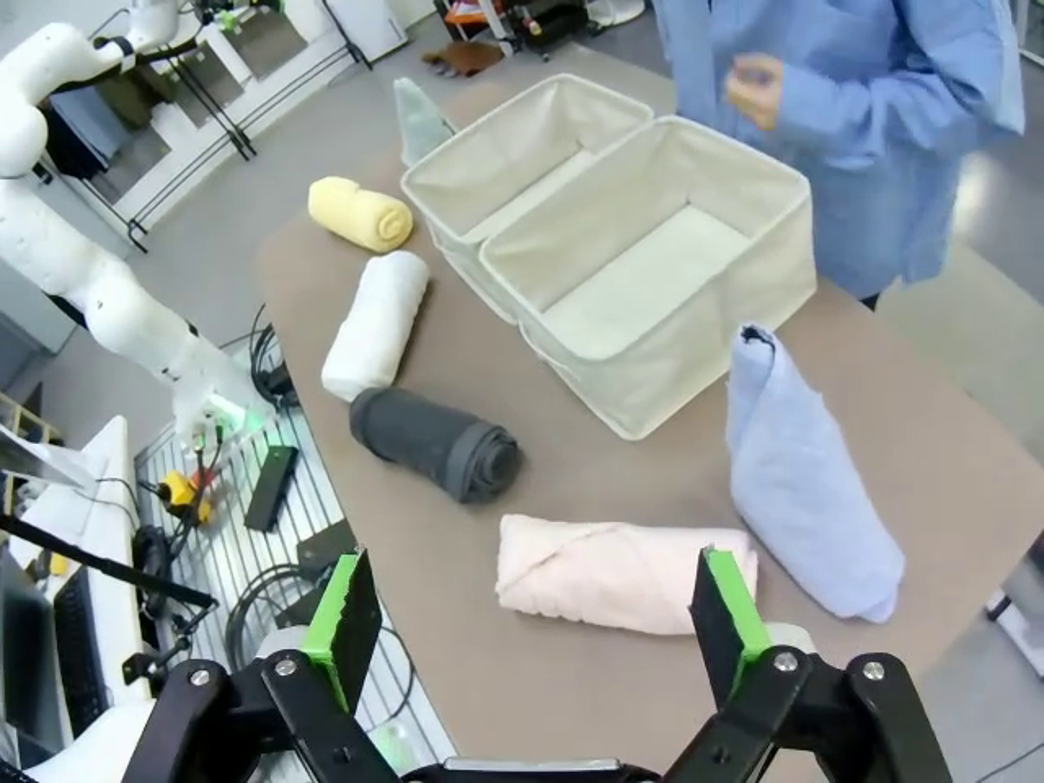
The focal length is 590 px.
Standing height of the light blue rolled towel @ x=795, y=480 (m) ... 0.18
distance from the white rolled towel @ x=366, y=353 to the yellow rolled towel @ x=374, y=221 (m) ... 0.25
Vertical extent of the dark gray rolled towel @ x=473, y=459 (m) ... 0.08
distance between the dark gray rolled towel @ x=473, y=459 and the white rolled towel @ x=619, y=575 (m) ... 0.18
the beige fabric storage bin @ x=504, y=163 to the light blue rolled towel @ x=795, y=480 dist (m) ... 0.59
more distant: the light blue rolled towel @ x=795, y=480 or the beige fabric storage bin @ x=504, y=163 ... beige fabric storage bin
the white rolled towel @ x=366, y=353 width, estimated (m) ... 0.08
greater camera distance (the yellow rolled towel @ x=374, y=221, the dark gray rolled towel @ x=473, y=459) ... yellow rolled towel
